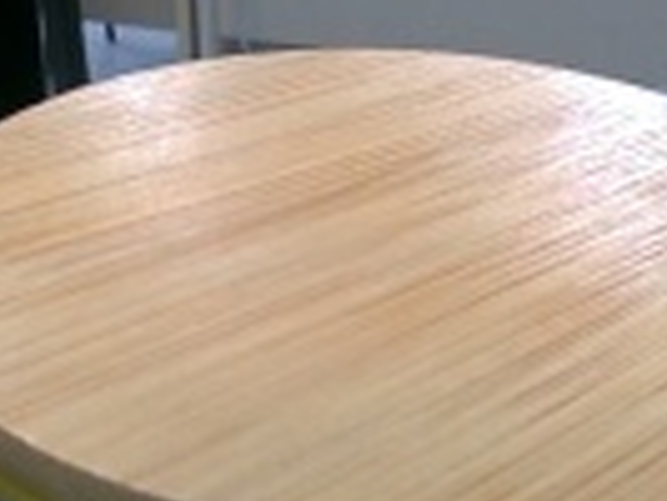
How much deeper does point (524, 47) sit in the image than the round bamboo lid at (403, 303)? 156.7 centimeters
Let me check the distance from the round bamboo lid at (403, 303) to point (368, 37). 167.5 centimeters
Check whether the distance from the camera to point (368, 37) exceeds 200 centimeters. no
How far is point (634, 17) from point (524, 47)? 15.7 centimeters
